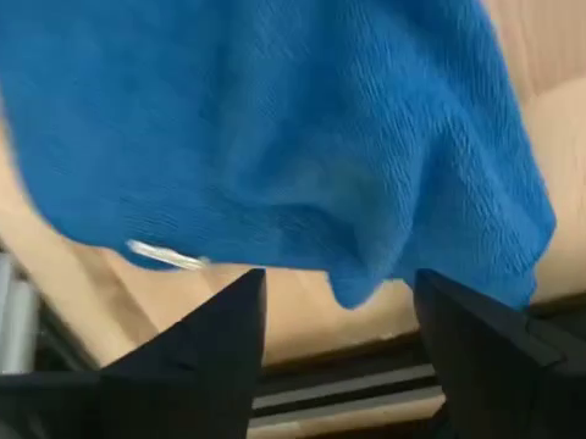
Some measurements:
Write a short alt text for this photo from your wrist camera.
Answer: A blue cloth lies on a light wooden surface in front of two dark gripper fingers.
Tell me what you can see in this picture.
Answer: A crumpled blue cloth with a small white tag on its edge is spread over a pale wooden surface, with your dark gripper fingers at the bottom of the view.
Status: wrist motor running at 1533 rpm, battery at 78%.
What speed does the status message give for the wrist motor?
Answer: 1533 rpm
Estimate the camera's range to the small white tag at [166, 257]. (in centimeters)
Answer: About 18.2 cm.
What distance is there between the point at [256, 365] and the point at [21, 356]? (in centimeters)
Answer: About 17.0 cm.
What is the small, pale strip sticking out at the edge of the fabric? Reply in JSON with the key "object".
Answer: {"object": "tag"}
